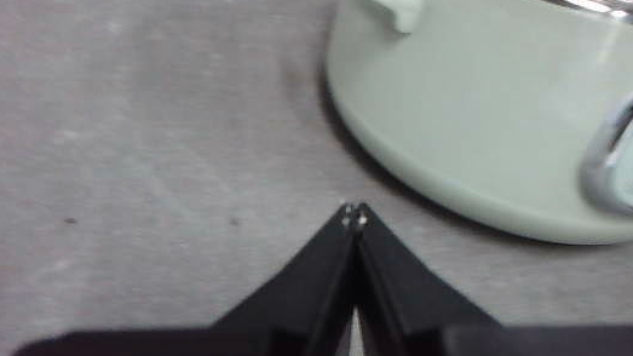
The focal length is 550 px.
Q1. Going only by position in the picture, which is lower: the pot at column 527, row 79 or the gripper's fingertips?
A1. the gripper's fingertips

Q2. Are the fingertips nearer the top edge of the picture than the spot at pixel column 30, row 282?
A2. yes

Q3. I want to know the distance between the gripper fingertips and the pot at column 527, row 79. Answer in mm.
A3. approx. 126 millimetres

